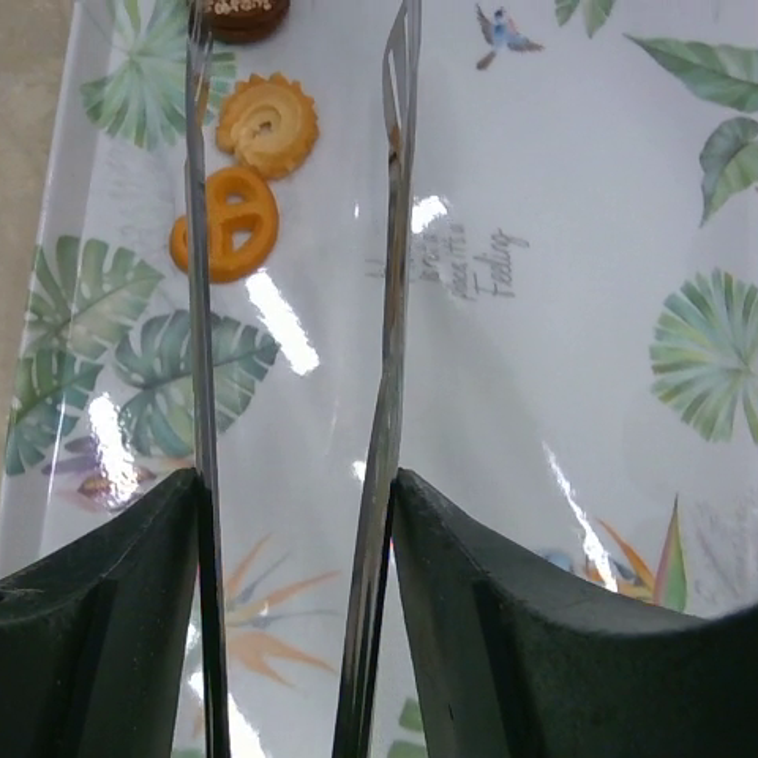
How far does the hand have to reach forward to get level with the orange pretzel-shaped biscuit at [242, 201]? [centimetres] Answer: I'd say 13.3 cm.
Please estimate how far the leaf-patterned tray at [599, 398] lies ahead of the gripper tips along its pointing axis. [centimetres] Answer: Estimated 7.3 cm.
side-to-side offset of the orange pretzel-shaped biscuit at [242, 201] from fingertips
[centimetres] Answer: Probably 2.2 cm to the left.
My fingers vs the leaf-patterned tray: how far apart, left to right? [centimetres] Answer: Should be 12.0 cm to the right.
